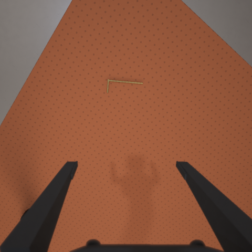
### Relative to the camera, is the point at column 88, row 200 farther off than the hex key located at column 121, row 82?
Yes.

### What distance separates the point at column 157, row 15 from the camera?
36 cm.

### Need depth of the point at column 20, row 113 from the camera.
41 cm.

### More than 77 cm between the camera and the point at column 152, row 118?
No.

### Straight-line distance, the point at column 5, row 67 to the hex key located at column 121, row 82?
124 cm.

